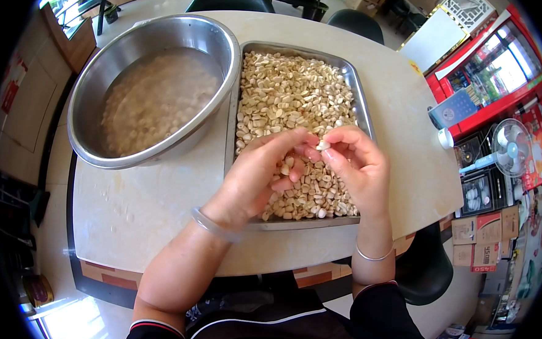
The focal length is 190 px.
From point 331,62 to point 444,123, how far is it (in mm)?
494

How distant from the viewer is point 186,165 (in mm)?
296

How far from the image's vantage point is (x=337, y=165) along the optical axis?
20.4cm

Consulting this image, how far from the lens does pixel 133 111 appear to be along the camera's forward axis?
0.253 meters

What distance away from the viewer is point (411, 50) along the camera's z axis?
144.3 centimetres

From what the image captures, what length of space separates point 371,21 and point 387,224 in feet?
2.771

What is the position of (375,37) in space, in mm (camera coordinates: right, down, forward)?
(456, -581, 582)

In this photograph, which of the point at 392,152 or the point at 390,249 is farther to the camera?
the point at 392,152

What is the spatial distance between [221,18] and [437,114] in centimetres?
78.4

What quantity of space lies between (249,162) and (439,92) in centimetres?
245.5

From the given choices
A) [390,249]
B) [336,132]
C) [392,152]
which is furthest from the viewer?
[392,152]

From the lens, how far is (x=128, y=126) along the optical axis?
0.242 meters

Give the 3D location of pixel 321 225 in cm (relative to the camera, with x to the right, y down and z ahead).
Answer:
(8.0, 8.8, 28.2)

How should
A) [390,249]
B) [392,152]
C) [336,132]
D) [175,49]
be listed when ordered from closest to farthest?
1. [336,132]
2. [390,249]
3. [175,49]
4. [392,152]

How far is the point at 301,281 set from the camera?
932mm

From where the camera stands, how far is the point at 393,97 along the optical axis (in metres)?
0.450

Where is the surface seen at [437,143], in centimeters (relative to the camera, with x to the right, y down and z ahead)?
(57.5, -9.0, 45.7)

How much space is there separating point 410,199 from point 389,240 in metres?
0.202

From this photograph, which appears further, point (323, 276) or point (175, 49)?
point (323, 276)

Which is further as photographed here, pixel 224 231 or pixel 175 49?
pixel 175 49

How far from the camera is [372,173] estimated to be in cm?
19.5

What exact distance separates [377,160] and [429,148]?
0.456 m

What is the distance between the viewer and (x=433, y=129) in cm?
47.2
